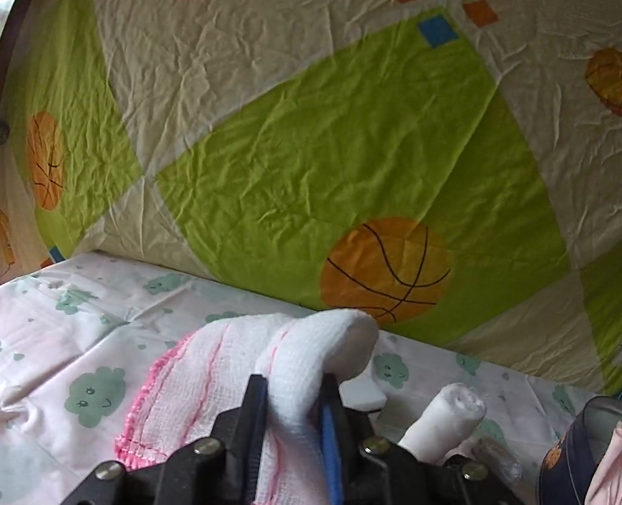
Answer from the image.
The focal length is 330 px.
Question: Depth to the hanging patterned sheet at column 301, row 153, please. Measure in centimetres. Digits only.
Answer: 34.1

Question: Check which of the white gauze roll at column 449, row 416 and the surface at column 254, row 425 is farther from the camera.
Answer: white gauze roll at column 449, row 416

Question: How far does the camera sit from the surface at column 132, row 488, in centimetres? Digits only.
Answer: 5.3

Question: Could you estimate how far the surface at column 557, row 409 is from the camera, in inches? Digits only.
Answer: 11.8

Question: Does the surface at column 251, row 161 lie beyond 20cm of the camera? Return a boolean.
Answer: true

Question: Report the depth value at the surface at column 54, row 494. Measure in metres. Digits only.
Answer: 0.098

